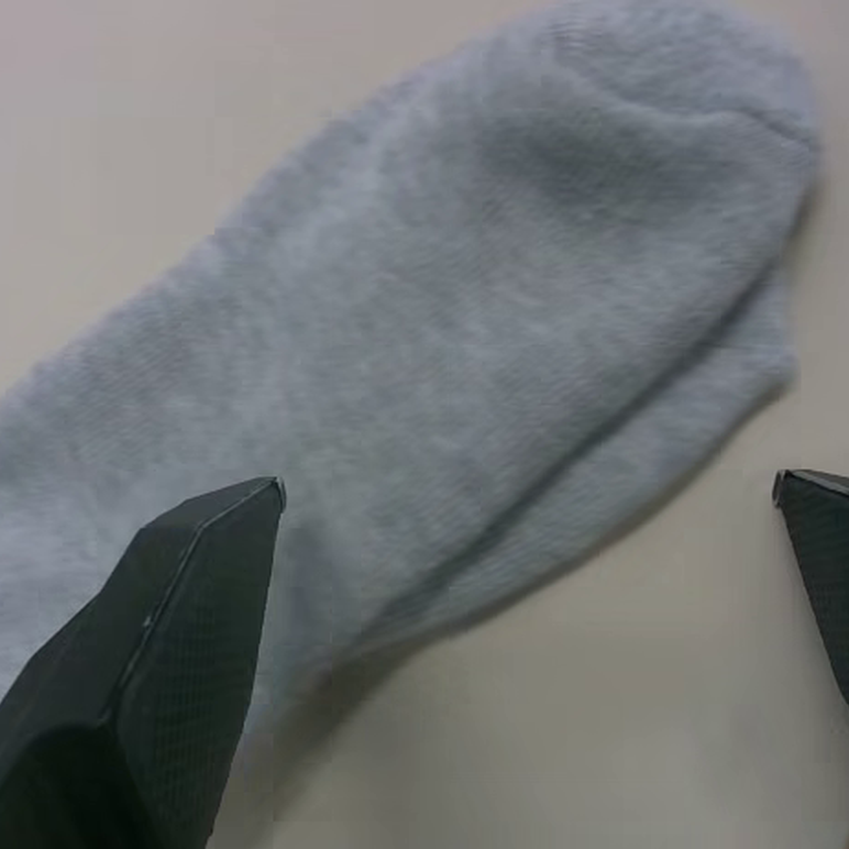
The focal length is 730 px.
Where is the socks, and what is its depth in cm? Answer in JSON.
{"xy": [393, 369], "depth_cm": 11.4}
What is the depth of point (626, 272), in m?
0.105
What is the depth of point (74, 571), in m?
0.117
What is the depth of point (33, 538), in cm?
12.0
